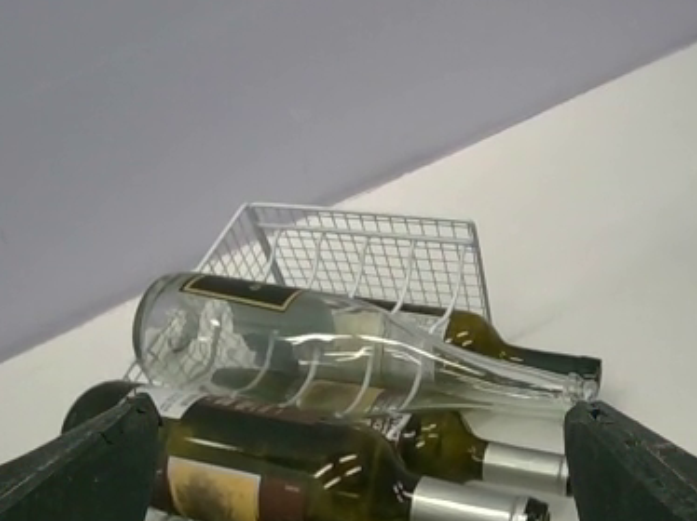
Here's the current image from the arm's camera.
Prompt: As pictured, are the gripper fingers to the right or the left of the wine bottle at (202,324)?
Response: right

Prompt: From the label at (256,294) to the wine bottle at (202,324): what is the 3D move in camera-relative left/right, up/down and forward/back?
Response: 3.5 centimeters to the left, 1.9 centimeters down and 0.1 centimeters back

